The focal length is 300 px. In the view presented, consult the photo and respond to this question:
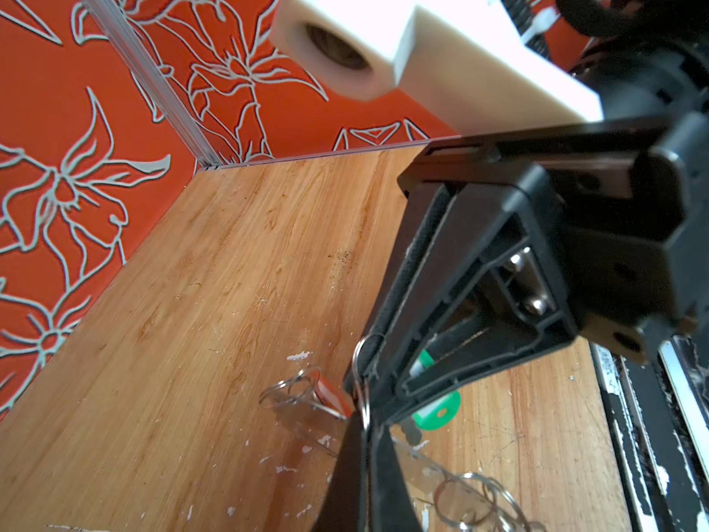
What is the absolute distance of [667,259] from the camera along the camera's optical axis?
0.068 m

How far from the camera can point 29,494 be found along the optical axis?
35.3cm

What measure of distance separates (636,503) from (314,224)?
44.3 cm

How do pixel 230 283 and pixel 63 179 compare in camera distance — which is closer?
pixel 230 283

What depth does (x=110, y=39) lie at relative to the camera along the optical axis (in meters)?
0.572

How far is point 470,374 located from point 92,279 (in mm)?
682

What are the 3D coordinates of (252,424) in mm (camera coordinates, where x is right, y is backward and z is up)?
(-107, -324, -156)

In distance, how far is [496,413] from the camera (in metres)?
0.264

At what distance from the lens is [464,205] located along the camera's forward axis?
92mm

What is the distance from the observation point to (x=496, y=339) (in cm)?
11.1

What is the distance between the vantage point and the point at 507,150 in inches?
3.99

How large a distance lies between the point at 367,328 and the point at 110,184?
684mm

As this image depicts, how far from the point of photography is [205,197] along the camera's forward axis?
0.636 meters

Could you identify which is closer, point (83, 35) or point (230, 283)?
point (230, 283)

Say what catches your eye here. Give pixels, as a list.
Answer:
- green key (435,411)

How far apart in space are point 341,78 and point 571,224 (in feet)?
0.253

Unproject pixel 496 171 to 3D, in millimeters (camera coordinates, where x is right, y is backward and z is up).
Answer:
(44, -89, 27)
